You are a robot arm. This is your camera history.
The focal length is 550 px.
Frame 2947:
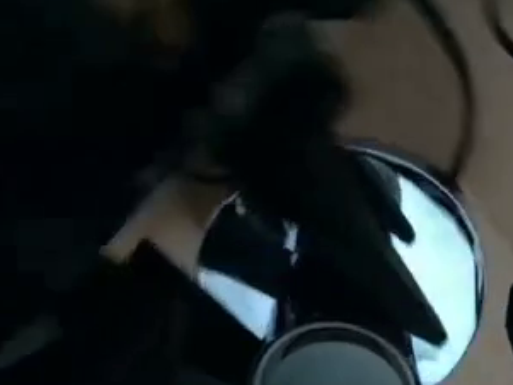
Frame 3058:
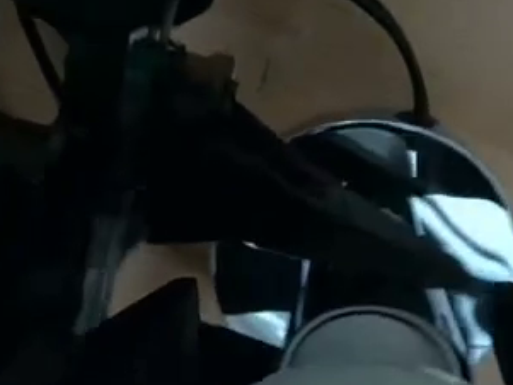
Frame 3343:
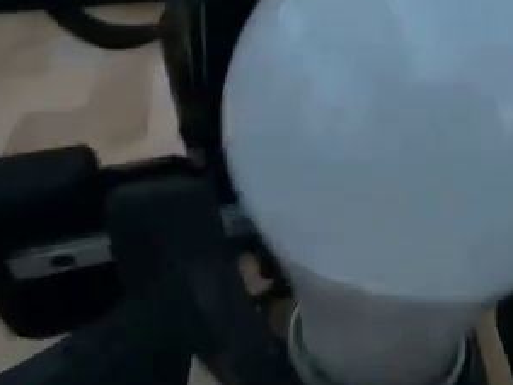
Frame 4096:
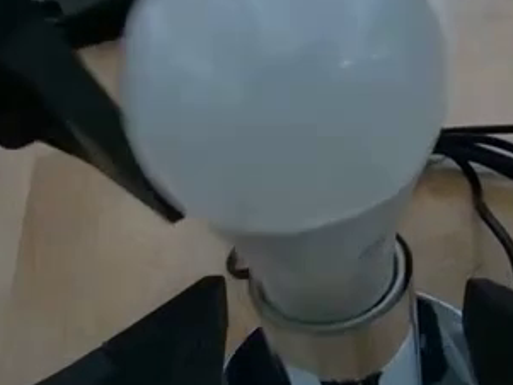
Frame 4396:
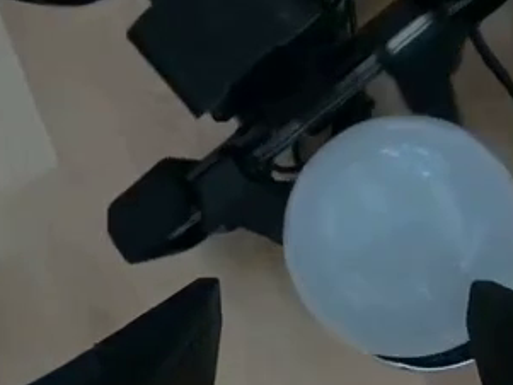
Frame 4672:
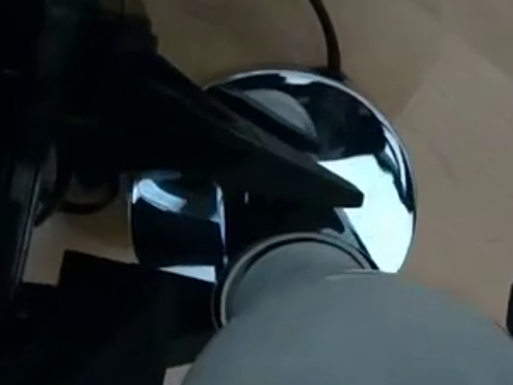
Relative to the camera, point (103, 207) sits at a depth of 7.9 in.
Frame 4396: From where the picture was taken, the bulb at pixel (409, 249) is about 5.2 in away.
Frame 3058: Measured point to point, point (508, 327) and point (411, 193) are 2.8 in apart.
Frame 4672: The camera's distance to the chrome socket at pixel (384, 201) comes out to 7.7 in.
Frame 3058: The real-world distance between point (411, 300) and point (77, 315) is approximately 2.7 in.
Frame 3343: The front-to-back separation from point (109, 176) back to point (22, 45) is 13.0 in.
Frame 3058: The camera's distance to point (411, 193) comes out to 6.3 in.
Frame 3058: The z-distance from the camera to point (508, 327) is 3.7 in.
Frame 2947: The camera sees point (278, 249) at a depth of 6.1 in.
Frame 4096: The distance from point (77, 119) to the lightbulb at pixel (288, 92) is 3.4 in.
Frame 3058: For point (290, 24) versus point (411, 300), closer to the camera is point (411, 300).
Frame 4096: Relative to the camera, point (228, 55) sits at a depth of 2.6 in.
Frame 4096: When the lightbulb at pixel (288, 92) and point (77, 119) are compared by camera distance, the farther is point (77, 119).
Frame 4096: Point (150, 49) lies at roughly 2.8 in from the camera.
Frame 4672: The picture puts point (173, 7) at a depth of 7.3 in.
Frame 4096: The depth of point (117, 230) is 12.3 in.
